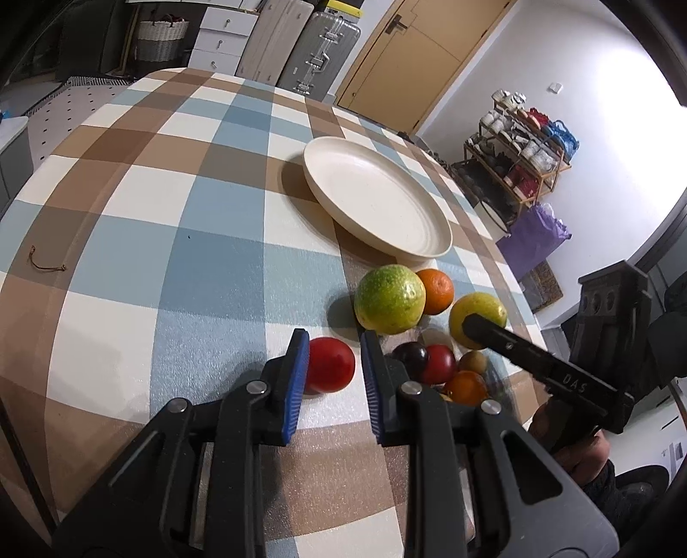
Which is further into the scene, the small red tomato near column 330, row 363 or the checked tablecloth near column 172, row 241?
The checked tablecloth is more distant.

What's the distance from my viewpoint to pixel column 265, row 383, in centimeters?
About 8.3 cm from the camera.

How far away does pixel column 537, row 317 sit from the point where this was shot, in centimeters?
That's 125.5 cm.

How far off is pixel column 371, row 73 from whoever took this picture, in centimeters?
About 182.9 cm.

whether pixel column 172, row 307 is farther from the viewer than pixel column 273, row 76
no

